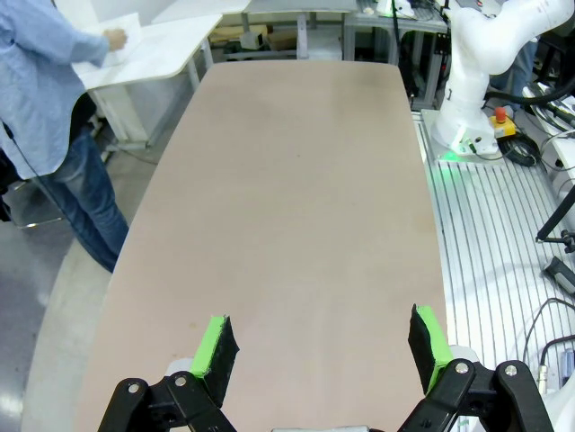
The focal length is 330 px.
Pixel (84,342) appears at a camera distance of 138.6 cm.
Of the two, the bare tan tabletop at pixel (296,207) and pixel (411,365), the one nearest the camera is pixel (411,365).
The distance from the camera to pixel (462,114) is 77.8 cm.
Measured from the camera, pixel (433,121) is 95.0 cm away.
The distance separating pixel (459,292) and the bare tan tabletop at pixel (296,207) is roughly 39.9 cm.
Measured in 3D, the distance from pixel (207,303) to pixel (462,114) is 79.3 cm.
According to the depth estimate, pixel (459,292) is 63.1 cm from the camera.
